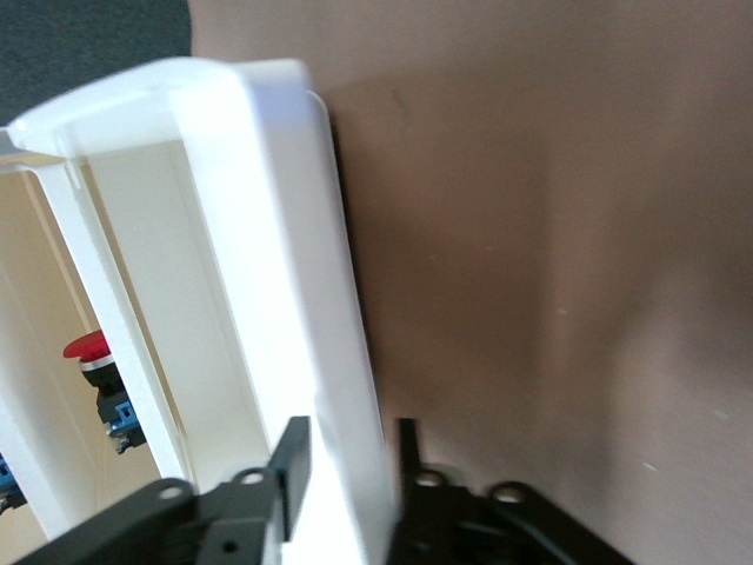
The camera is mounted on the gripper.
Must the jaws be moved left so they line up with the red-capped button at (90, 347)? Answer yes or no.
Yes
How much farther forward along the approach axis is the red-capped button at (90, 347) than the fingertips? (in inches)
4.7 in
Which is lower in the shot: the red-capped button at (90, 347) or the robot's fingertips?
The robot's fingertips
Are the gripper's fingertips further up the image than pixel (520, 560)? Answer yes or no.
Yes
